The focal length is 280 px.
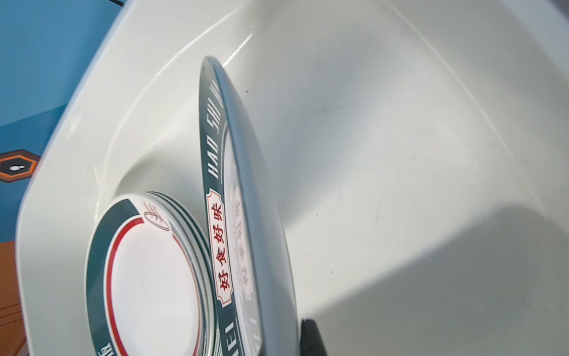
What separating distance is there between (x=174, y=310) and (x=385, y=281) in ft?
0.660

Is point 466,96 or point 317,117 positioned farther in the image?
point 317,117

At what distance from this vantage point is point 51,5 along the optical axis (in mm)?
197

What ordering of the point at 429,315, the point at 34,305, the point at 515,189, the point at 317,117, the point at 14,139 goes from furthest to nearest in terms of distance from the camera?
the point at 34,305, the point at 14,139, the point at 317,117, the point at 429,315, the point at 515,189

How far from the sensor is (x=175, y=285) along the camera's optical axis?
0.903 ft

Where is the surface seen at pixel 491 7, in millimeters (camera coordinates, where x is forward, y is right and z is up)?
(95, 71, 55)

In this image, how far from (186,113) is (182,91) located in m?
0.023

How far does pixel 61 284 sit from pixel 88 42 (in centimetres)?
26.8

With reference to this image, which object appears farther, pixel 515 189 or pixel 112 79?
pixel 112 79

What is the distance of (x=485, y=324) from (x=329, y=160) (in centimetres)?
13.2

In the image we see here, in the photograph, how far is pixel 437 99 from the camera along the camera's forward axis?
0.168 meters

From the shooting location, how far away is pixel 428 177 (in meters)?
0.175

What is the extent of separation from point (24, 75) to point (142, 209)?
136 mm

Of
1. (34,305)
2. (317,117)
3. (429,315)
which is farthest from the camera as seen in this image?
(34,305)

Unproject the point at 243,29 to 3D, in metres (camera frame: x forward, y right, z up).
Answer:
(0.238, -0.034, 0.116)

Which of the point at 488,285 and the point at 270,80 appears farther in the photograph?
the point at 270,80

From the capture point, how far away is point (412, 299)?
18.2 centimetres

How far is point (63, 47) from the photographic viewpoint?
0.222m

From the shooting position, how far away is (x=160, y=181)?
318mm

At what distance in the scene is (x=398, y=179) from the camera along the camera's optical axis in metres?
0.184

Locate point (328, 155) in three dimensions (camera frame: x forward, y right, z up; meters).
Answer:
(0.210, 0.033, 0.016)

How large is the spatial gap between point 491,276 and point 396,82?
12.2 cm

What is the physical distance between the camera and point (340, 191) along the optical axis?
0.206 m
